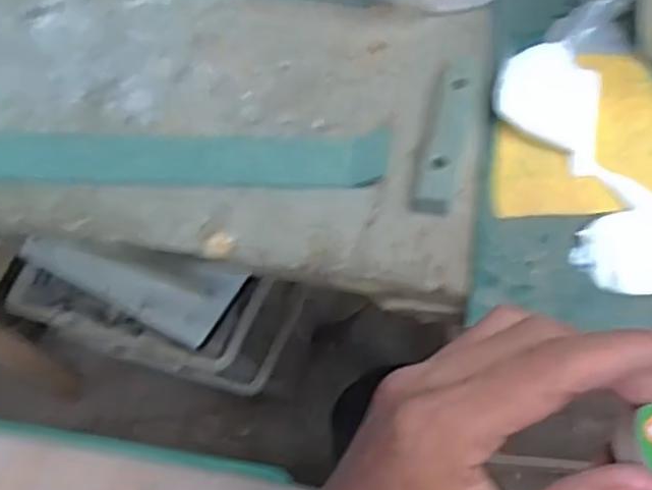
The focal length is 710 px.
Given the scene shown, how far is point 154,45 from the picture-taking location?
52.0cm

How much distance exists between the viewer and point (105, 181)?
47.0cm

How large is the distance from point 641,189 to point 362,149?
168 mm

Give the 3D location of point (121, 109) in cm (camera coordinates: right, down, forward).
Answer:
(-12.4, -8.4, 49.7)

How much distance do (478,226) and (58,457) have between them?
2.402 feet

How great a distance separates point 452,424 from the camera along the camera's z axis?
0.194 m

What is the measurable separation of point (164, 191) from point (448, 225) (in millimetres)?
175

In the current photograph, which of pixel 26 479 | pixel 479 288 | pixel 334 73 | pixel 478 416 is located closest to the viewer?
pixel 478 416

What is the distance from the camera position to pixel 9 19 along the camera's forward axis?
548 mm

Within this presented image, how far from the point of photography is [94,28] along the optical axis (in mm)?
530

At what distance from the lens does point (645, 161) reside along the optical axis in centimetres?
39.8

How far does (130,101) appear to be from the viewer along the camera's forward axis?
0.499m

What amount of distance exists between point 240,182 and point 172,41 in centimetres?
13.1

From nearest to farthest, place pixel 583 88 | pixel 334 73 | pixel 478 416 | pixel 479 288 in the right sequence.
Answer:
pixel 478 416, pixel 479 288, pixel 583 88, pixel 334 73

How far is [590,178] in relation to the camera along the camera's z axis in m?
0.391

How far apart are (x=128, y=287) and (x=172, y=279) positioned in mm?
68

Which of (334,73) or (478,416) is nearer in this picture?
(478,416)

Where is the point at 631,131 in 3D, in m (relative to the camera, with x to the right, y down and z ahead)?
(0.188, -0.070, 0.415)

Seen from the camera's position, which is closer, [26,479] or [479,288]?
[479,288]

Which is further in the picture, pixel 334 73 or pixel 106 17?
pixel 106 17

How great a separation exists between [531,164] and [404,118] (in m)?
0.087

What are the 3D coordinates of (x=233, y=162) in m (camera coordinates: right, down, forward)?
(-0.052, -0.048, 0.457)

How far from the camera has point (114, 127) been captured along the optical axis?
0.489m
